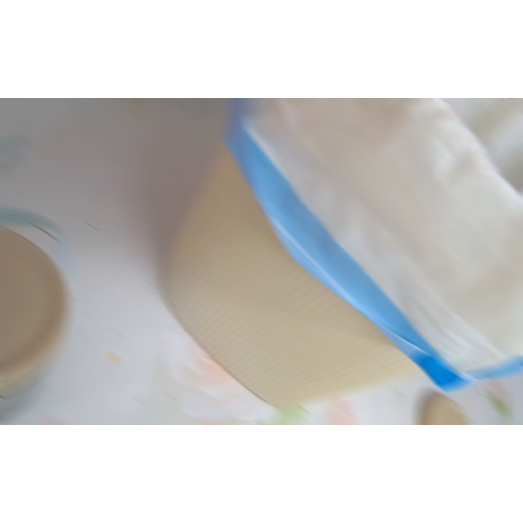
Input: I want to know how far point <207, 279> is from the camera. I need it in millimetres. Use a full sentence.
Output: The distance between the lens and point <207, 279> is 323 millimeters.
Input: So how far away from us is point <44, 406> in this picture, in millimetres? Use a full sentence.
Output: As far as I can tell, point <44, 406> is 315 millimeters from the camera.
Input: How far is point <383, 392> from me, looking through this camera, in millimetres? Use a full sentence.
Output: The picture puts point <383, 392> at a depth of 463 millimeters.
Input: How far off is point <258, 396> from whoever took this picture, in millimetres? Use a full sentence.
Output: Measured from the camera, point <258, 396> is 383 millimeters away.
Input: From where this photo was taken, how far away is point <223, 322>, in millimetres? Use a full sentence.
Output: Point <223, 322> appears at a camera distance of 343 millimeters.
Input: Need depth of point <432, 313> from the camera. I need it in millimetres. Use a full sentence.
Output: In camera coordinates, point <432, 313> has a depth of 186 millimeters.
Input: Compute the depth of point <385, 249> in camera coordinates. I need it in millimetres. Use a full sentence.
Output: The distance between the lens and point <385, 249> is 189 millimeters.
